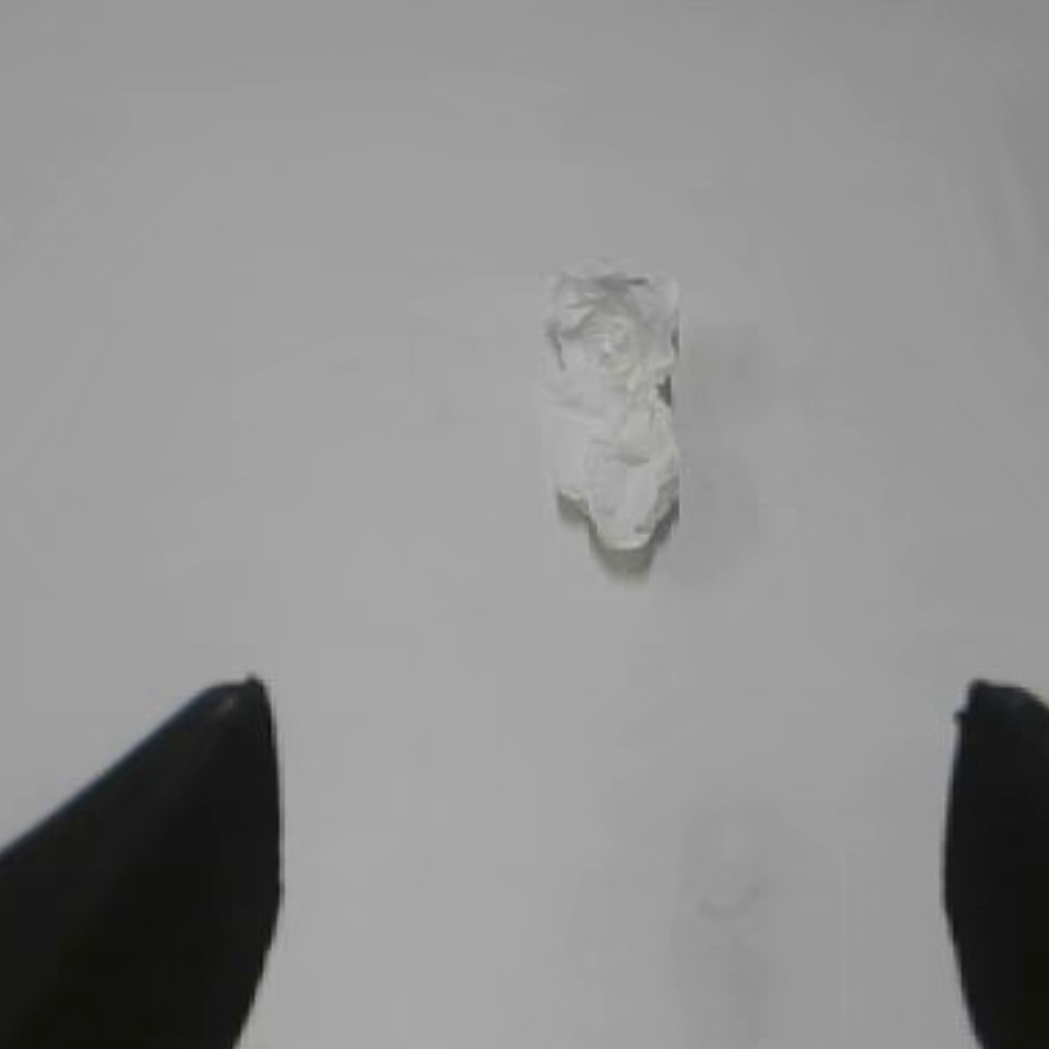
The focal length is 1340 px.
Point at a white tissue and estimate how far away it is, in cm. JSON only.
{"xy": [617, 316], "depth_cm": 42.6}
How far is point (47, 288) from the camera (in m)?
0.445
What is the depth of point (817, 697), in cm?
36.9
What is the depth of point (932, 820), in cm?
35.0
